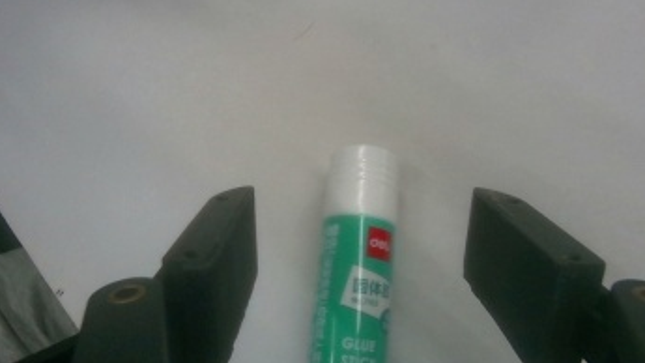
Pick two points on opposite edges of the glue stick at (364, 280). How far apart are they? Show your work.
Actual size ≈ 2.2 cm
Opposite edges: (319, 277), (390, 282)
Size in pixels = √((390 − 319)² + (282 − 277)²) = 71 px
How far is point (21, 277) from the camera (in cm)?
28.7
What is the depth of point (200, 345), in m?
0.070
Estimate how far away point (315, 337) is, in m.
0.123
